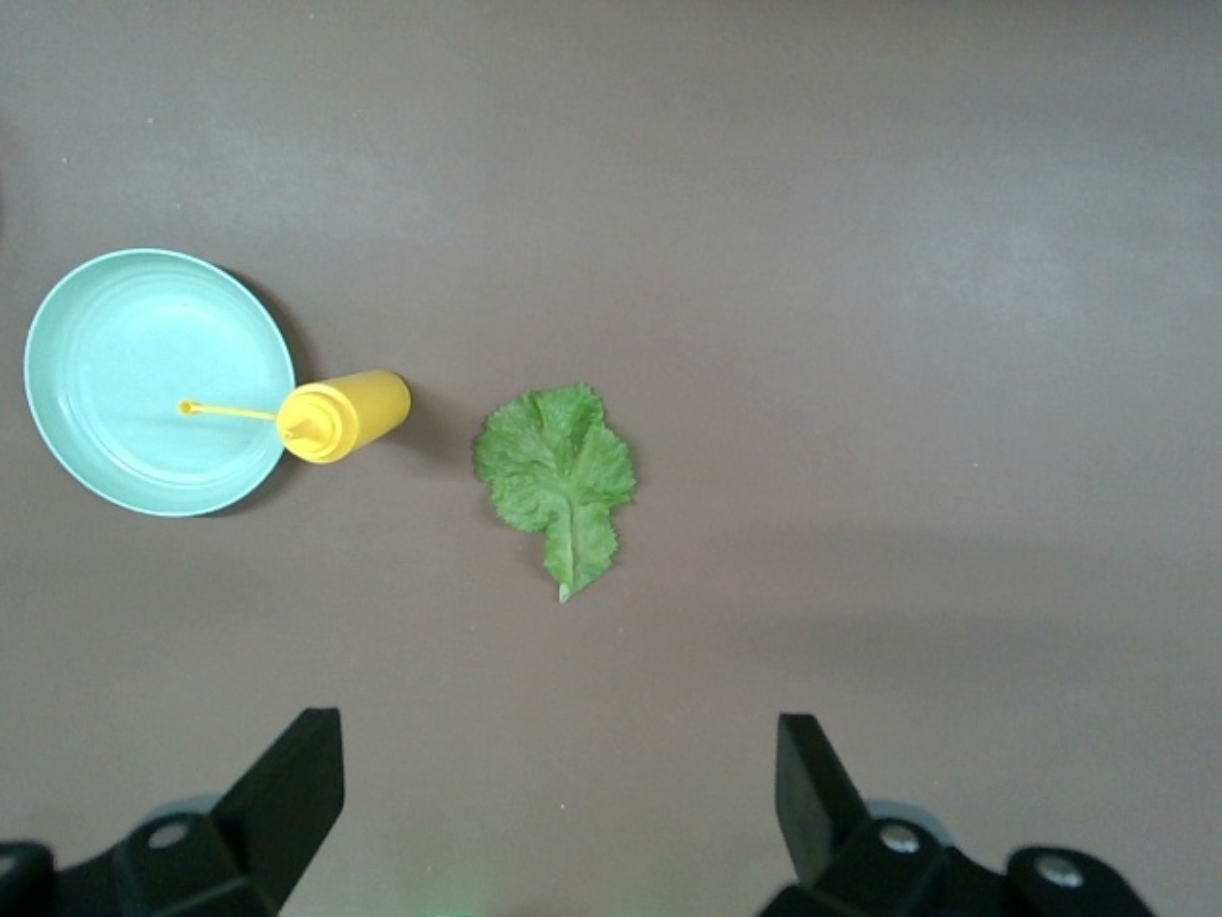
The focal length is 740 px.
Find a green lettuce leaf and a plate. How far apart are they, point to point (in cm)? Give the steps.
Green lettuce leaf: pixel (554, 467), depth ≈ 57.3 cm
Plate: pixel (146, 329), depth ≈ 55.6 cm
Difference across the image ≈ 32.6 cm
Depth difference = 57.3 - 55.6 = 1.7 cm
Distance = √(difference across the image² + depth difference²) = √(32.6² + 1.7²) = 32.6 cm
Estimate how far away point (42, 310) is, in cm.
53.3
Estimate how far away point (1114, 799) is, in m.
0.65
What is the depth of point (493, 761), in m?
0.63
